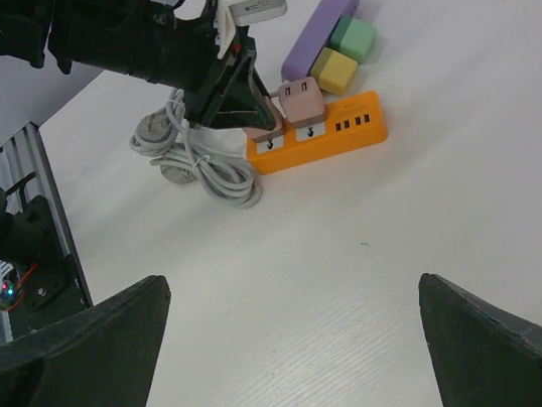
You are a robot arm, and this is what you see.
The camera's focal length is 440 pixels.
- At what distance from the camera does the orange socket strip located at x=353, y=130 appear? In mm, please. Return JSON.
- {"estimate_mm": 458}
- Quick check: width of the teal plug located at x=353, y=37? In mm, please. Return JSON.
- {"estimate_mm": 47}
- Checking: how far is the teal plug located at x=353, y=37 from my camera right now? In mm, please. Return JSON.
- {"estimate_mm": 511}
